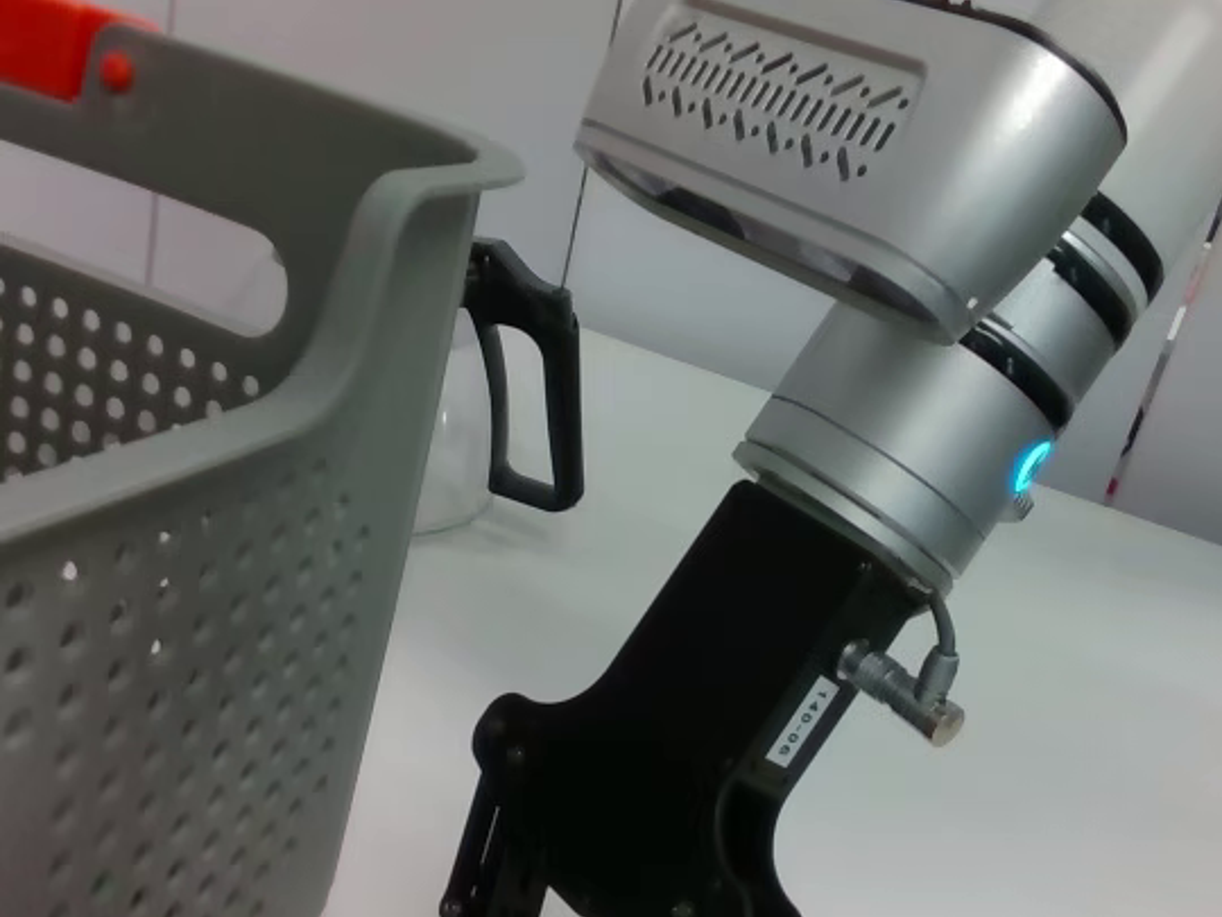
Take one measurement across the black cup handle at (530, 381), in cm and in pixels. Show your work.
Actual size ~ 10.8 cm
Opposite edges: (512, 249), (548, 509)
Apparent size = sqrt((548 - 512)**2 + (509 - 249)**2) = 262 px
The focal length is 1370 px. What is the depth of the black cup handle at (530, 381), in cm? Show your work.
Distance from the camera = focal length * actual size / apparent size = 1370 * 10.8 / 262 = 56.5 cm
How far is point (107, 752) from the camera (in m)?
0.219
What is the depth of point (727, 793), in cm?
27.3
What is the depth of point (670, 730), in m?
0.278
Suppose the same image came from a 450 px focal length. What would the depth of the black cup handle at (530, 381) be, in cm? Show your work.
Distance from the camera = focal length * actual size / apparent size = 450 * 10.8 / 262 = 18.5 cm
